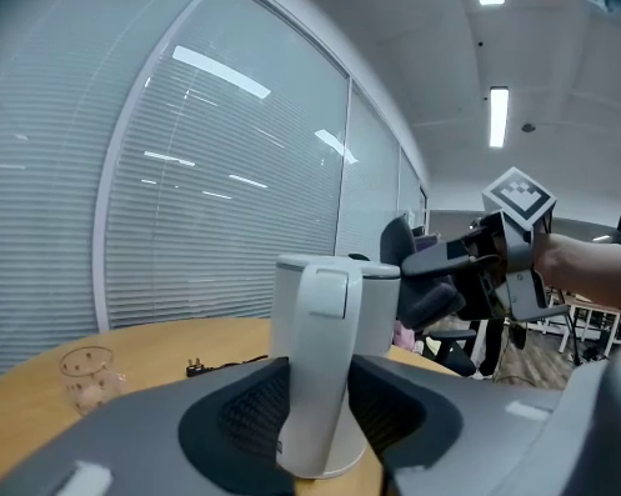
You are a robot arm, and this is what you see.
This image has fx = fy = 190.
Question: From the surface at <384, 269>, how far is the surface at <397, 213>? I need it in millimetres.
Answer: Around 2165 millimetres.

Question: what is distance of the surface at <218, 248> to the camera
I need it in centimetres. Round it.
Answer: Around 66 centimetres.

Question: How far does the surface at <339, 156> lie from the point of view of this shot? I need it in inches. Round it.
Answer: Around 46 inches.

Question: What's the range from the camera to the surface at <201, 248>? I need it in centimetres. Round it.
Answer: Around 62 centimetres.

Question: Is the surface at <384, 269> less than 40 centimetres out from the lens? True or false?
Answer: True.

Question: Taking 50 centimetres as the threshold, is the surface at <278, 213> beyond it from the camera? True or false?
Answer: True.

